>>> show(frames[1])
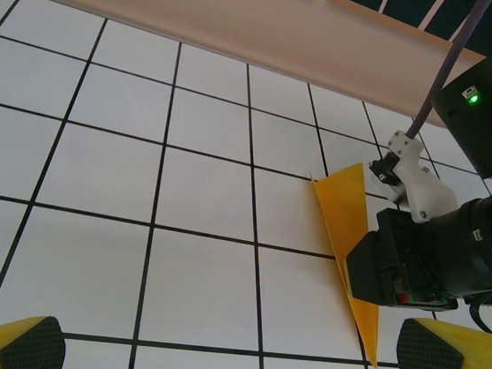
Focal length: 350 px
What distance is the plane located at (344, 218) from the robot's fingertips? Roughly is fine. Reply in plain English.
Close to 30 cm.
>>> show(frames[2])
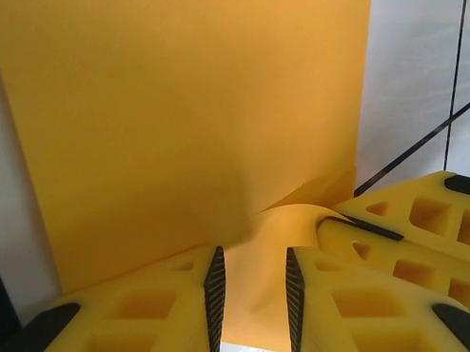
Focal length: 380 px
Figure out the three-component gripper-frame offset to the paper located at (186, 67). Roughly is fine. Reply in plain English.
Should be 1 cm to the left, 5 cm up and 0 cm forward.
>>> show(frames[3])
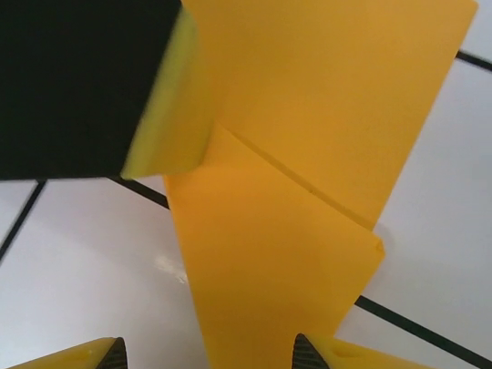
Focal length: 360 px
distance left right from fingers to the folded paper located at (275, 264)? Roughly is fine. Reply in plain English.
Roughly 2 cm to the right.
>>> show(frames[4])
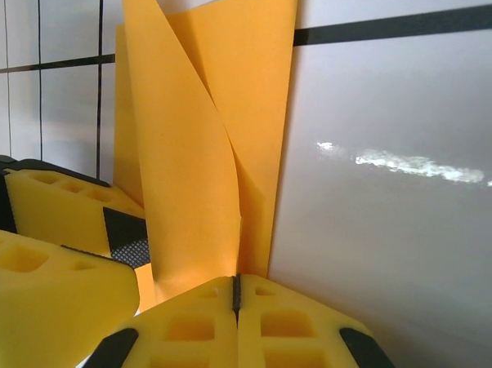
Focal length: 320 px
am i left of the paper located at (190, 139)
no
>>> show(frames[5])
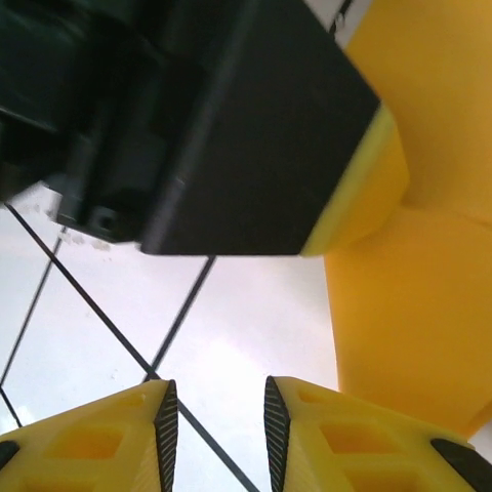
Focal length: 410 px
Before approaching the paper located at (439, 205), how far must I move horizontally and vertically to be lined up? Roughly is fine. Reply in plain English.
6 cm to the right and 3 cm up.
